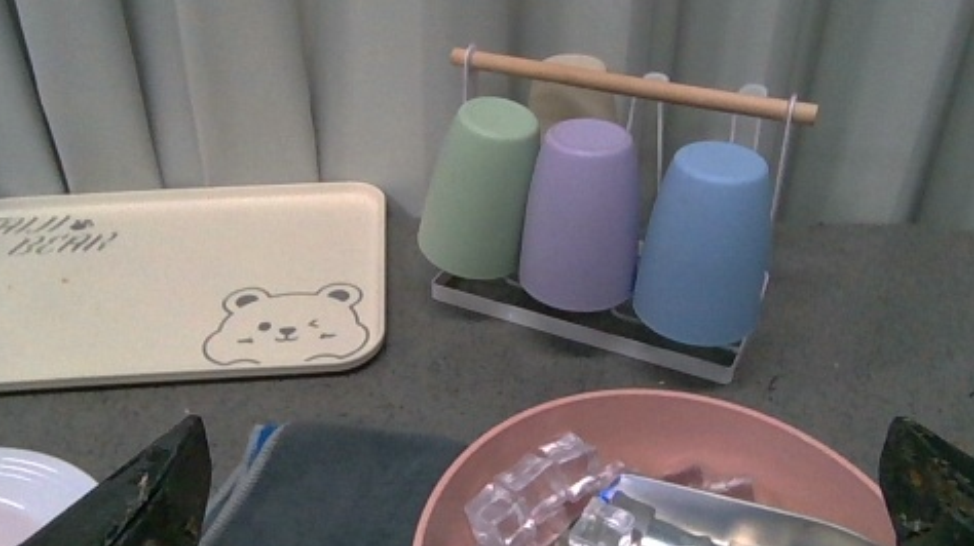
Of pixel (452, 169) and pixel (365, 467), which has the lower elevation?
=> pixel (365, 467)
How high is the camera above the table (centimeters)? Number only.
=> 35.7
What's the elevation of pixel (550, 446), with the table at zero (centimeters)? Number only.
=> 8.5
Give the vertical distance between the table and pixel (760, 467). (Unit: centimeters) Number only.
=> 8.1
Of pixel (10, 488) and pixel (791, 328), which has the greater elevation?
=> pixel (10, 488)
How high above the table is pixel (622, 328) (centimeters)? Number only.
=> 1.8
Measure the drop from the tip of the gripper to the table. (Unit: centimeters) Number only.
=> 28.6
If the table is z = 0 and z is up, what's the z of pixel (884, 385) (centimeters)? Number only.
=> 0.0
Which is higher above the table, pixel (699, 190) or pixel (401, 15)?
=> pixel (401, 15)
